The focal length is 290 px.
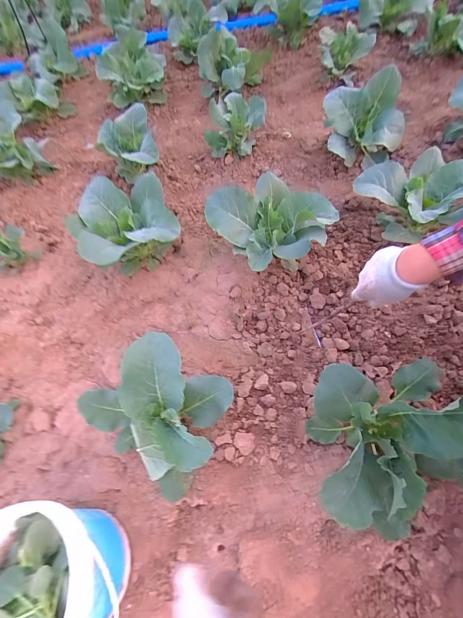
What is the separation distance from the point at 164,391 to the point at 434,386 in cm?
50.1

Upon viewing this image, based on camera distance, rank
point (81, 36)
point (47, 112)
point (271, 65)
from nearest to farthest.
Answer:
point (47, 112) → point (271, 65) → point (81, 36)

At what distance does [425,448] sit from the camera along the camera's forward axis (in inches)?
17.96

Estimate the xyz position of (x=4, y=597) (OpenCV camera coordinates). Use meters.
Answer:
(-0.329, 0.418, 0.419)

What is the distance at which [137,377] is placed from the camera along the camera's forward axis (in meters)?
0.529

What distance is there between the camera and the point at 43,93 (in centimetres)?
128.7

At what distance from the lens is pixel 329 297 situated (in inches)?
29.29

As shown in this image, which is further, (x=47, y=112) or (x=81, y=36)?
(x=81, y=36)

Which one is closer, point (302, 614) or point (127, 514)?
point (302, 614)

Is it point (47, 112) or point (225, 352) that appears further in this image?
point (47, 112)

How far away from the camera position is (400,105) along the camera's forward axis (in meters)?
1.284

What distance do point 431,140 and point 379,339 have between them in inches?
33.97

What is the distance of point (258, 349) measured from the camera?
0.730 meters

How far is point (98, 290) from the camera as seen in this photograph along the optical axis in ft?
2.829

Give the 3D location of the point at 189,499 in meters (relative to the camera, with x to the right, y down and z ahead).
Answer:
(-0.081, 0.370, 0.562)

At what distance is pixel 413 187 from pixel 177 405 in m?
0.811

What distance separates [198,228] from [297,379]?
58.8 centimetres

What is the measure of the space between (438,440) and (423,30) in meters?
2.034

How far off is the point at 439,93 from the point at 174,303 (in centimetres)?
145.7

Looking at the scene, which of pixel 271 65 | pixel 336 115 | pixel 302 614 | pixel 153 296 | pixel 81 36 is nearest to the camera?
pixel 302 614

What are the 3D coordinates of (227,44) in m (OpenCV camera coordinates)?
(-0.019, -1.186, 1.297)

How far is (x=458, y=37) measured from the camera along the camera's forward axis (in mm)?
1321

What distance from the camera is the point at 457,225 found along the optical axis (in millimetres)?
366
